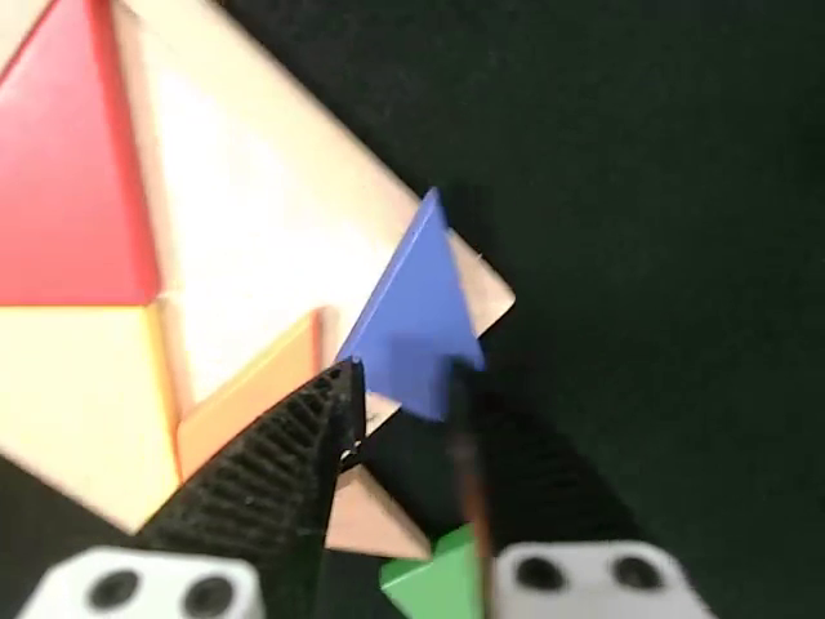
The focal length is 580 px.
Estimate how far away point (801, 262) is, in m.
0.15
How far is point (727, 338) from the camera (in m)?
0.15
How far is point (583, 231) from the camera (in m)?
0.14
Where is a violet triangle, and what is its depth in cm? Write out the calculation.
Pixel: (417, 311)
Edge pixels: (380, 278), (474, 330)
Apparent size = √((474 − 380)² + (330 − 278)²) = 107 px
Actual size ≈ 2.5 cm
Depth = focal length × actual size / apparent size = 580 × 2.5 / 107 = 13.6 cm
